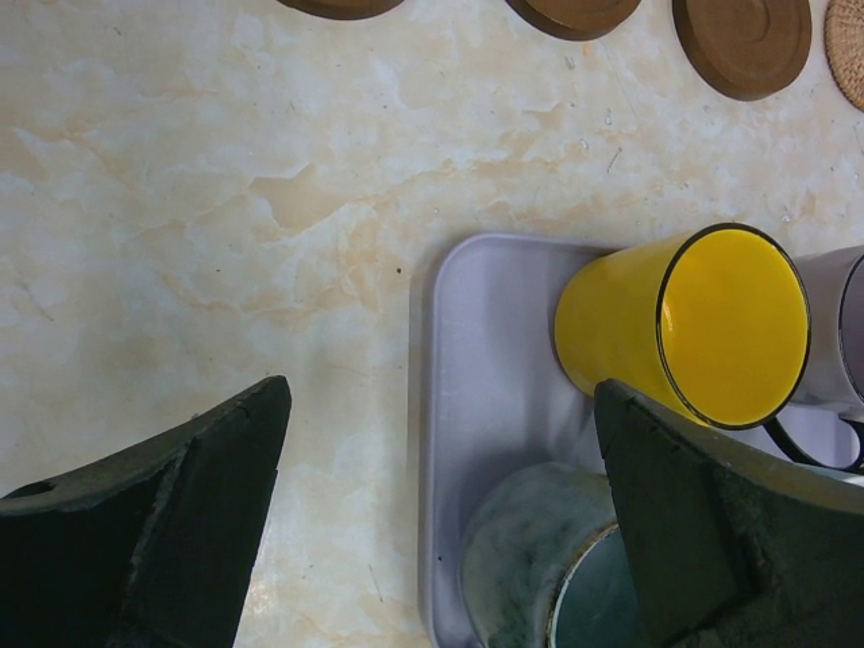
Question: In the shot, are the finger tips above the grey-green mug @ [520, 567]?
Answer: yes

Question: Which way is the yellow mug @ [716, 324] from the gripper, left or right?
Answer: right

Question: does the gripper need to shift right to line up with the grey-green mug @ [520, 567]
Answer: yes

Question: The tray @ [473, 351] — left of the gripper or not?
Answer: no

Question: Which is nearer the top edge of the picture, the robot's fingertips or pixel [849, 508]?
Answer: the robot's fingertips

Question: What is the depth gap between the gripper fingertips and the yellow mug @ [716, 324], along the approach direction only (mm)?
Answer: about 97 millimeters

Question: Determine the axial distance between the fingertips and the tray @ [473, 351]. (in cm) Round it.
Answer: about 8 centimeters

